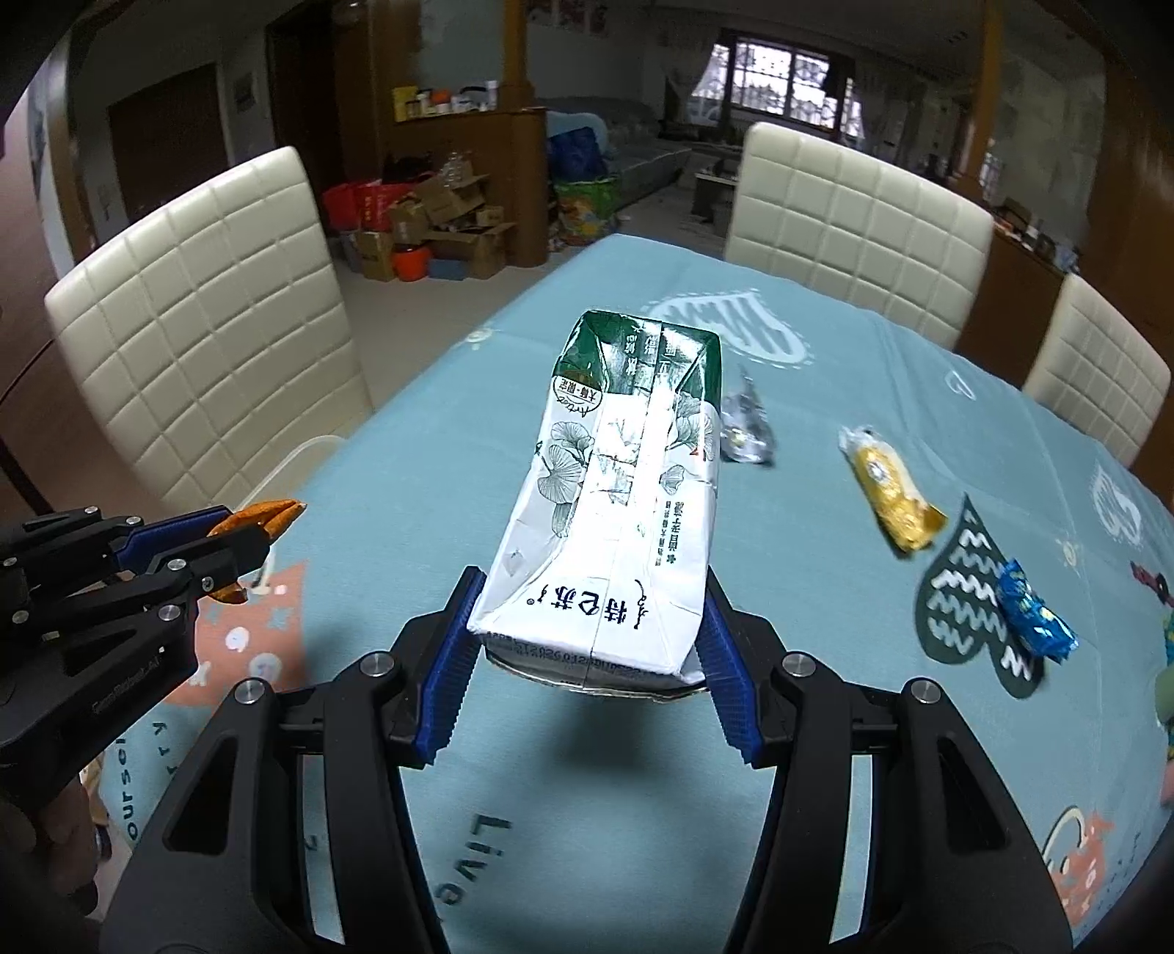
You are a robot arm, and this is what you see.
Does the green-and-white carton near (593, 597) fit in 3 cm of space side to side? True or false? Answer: False.
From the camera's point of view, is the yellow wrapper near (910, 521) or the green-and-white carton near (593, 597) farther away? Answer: Between the green-and-white carton near (593, 597) and the yellow wrapper near (910, 521), the more distant from the lens is the yellow wrapper.
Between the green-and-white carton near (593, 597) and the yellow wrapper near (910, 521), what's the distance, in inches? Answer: The actual distance between the green-and-white carton near (593, 597) and the yellow wrapper near (910, 521) is close to 9.9 in.
